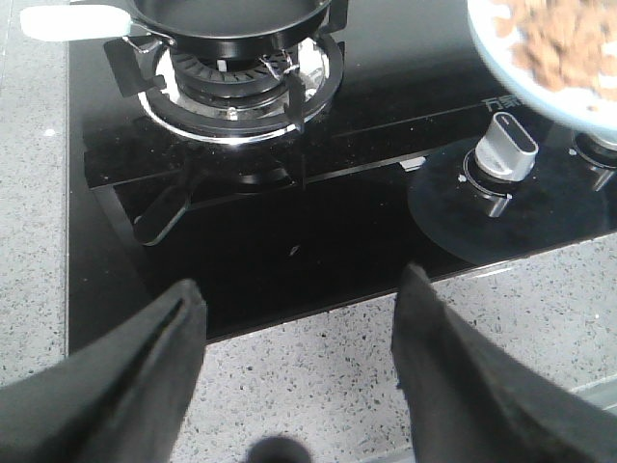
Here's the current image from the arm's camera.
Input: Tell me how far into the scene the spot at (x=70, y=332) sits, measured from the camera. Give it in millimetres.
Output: It's roughly 287 millimetres from the lens.
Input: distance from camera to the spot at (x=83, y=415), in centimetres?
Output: Its depth is about 6.3 centimetres.
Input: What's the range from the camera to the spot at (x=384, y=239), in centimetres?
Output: 32.5 centimetres, roughly.
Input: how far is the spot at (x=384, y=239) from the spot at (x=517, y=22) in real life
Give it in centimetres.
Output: I'd say 16.3 centimetres.
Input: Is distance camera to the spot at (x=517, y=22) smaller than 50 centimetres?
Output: yes
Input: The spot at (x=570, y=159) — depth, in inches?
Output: The spot at (x=570, y=159) sits about 14.5 inches away.
